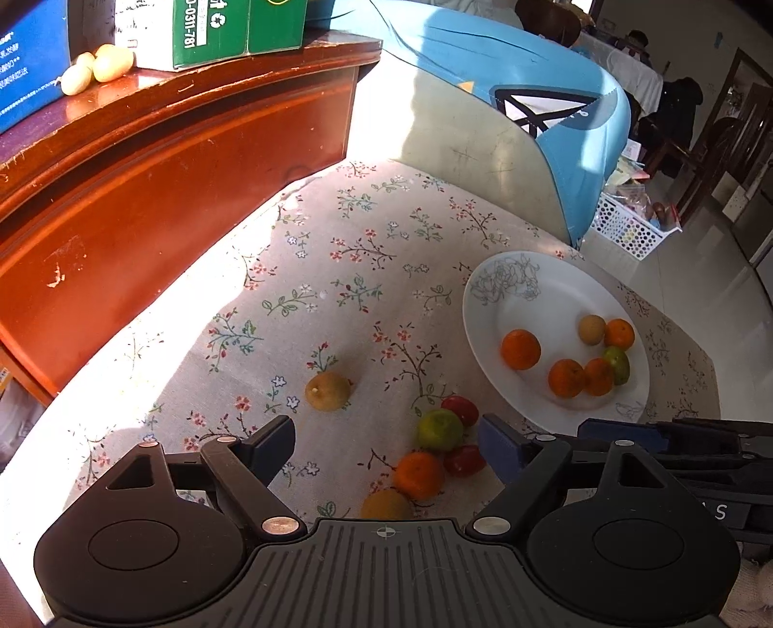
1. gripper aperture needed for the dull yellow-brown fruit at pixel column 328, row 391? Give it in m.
0.028 m
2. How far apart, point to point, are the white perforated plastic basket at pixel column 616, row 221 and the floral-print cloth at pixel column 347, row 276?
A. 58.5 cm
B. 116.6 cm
B. 116.6 cm
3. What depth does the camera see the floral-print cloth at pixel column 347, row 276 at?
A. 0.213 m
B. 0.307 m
B. 0.307 m
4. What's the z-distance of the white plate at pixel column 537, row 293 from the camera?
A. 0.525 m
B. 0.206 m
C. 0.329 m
C. 0.329 m
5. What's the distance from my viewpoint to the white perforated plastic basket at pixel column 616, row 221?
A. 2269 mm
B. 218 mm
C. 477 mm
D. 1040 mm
D. 1040 mm
